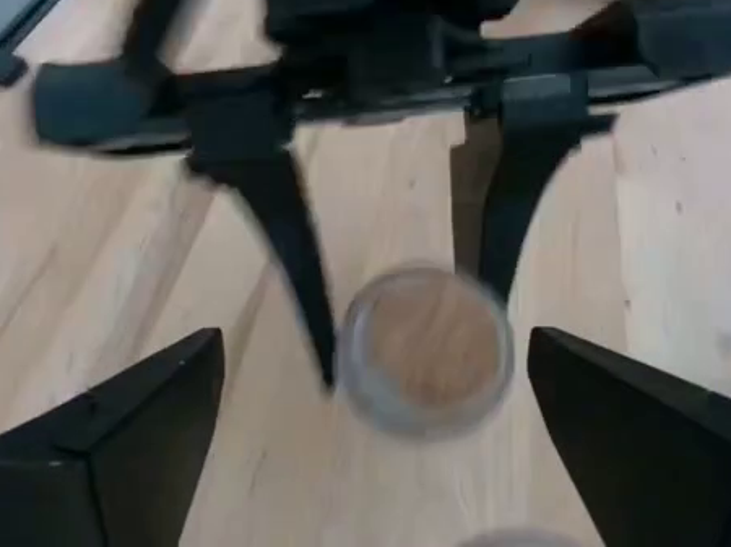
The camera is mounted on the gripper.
Q1. How broad is the cork-topped jar?
(A) 3.9 centimeters (B) 5.6 centimeters
A1. A

